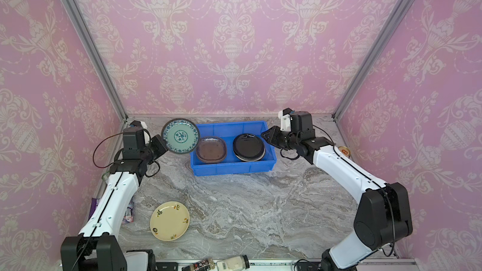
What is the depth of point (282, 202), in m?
0.921
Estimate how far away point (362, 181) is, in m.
0.495
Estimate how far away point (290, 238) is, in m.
0.829
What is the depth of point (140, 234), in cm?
84.7
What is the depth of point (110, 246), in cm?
40.9
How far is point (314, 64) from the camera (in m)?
1.029
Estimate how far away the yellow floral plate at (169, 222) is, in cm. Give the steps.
True span ≈ 15.3 cm
Edges: (169, 201), (169, 242)
Span in the image = 242 - 201 = 41 px
Focal length ≈ 220 px
Depth = focal length * true span / span in the image = 220 * 15.3 / 41 = 82.1 cm
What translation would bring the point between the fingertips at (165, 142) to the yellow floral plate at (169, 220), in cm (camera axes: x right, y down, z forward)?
1.4, 30.8, 1.7
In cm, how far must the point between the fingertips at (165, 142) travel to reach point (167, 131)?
4.6
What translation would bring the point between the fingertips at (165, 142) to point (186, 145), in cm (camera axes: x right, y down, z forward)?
8.0, 1.2, 1.5
